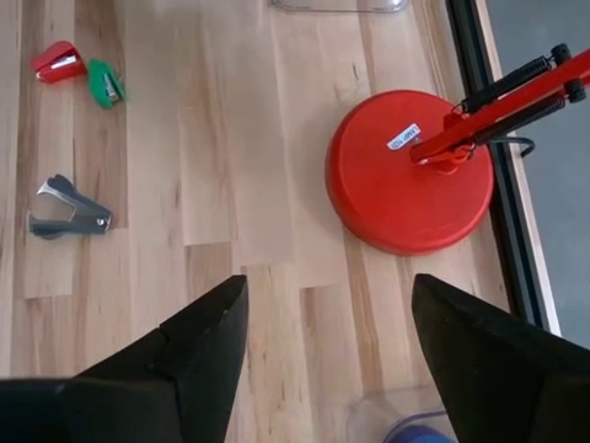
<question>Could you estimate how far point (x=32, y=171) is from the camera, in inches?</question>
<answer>12.9 in</answer>
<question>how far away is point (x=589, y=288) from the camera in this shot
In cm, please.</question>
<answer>128.4 cm</answer>
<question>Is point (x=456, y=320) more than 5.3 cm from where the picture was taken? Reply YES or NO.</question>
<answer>YES</answer>
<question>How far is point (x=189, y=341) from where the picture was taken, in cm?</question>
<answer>6.8 cm</answer>
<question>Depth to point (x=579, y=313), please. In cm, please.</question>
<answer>126.2 cm</answer>
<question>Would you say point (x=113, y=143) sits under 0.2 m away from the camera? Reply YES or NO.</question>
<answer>NO</answer>
